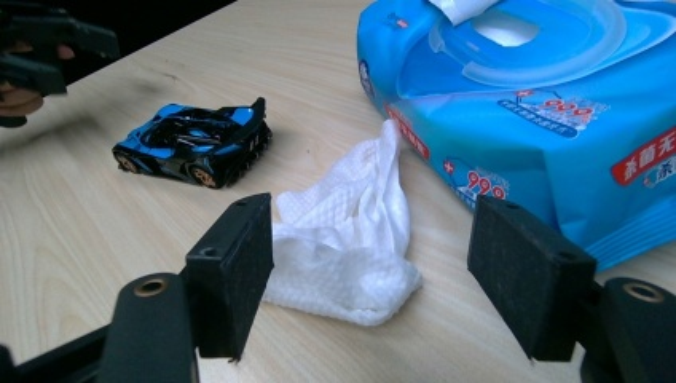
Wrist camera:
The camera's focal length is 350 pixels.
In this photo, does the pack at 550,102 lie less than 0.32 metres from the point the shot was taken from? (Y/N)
Y
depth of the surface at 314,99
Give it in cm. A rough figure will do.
In camera coordinates, the surface at 314,99 has a depth of 30 centimetres.
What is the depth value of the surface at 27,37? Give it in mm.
Measured from the camera, the surface at 27,37 is 322 millimetres away.
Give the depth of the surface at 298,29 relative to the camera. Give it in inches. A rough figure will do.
Relative to the camera, the surface at 298,29 sits at a depth of 17 inches.
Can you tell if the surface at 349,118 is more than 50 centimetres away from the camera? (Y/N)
N
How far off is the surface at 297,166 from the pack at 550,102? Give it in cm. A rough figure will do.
The surface at 297,166 lies at a distance from the pack at 550,102 of about 15 centimetres.
